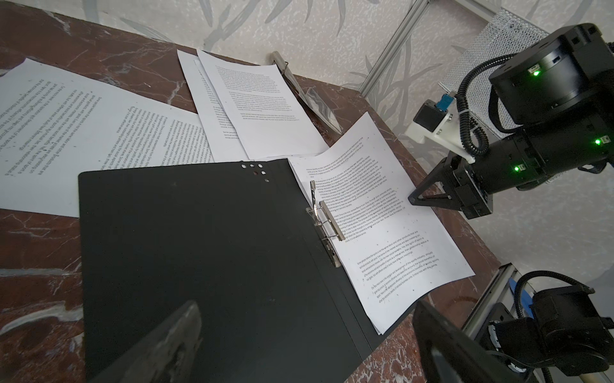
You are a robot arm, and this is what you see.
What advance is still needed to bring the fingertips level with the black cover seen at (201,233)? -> 151 mm.
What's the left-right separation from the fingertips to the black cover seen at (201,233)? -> 124 mm left, roughly.
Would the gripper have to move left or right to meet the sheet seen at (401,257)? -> Confirmed: right.
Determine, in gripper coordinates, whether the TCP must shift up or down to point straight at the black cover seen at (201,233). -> Move the gripper down.
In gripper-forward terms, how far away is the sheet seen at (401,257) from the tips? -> About 242 mm along the axis.
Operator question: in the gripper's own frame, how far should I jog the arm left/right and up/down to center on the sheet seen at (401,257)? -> Move 181 mm right and 196 mm down.
